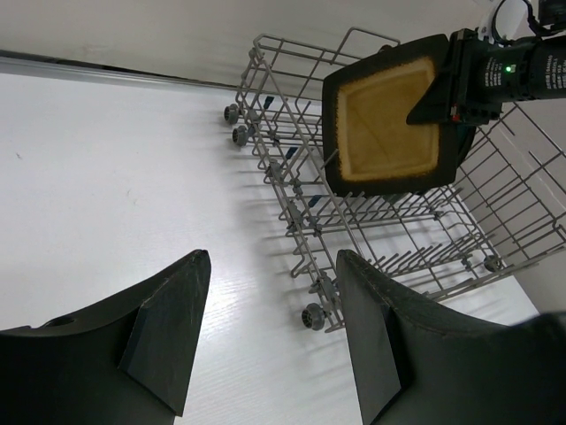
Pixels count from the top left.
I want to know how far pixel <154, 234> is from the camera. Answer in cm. 44.8 cm
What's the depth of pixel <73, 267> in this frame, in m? 0.384 m
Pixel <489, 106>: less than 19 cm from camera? no
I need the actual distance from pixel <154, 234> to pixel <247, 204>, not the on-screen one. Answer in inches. 6.0 in
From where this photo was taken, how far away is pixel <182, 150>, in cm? 54.6 cm
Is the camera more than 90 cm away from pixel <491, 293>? no
